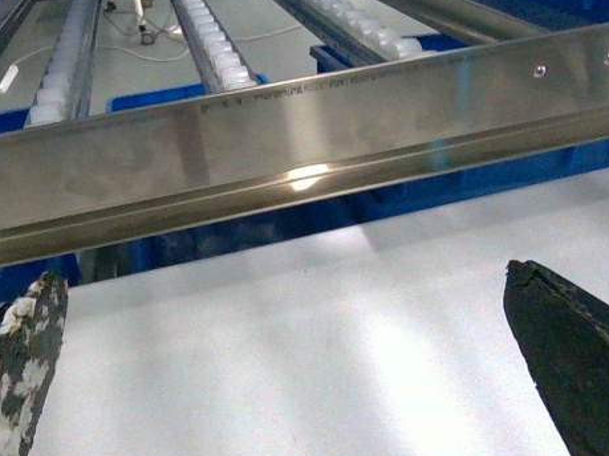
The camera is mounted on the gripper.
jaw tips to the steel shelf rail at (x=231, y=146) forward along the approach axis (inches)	9.2
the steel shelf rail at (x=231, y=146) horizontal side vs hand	left
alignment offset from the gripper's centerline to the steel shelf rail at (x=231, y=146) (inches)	left: 0.6; down: 3.9
